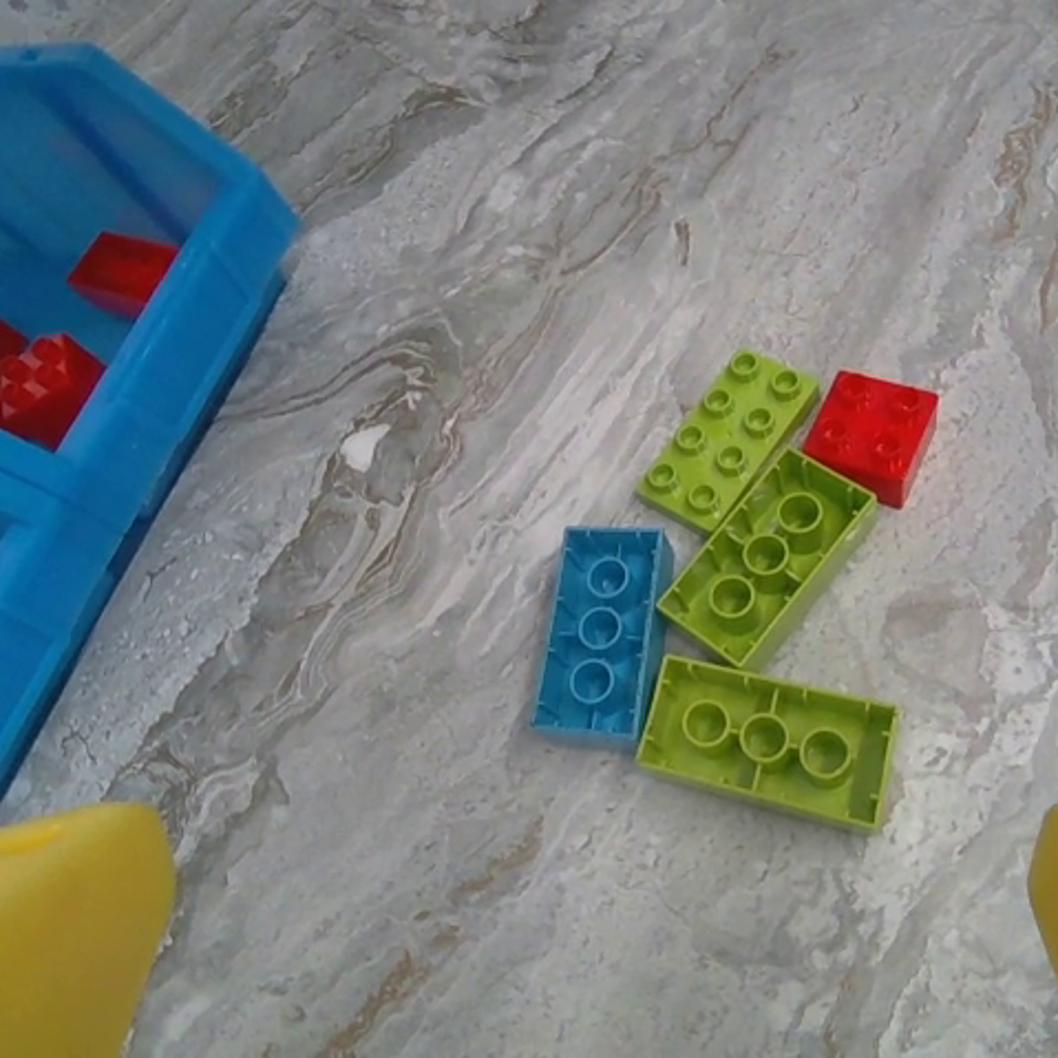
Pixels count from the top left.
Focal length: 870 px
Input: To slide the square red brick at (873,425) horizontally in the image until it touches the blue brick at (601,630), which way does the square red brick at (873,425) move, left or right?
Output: Left
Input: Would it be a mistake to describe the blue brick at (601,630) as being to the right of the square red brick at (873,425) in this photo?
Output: Yes
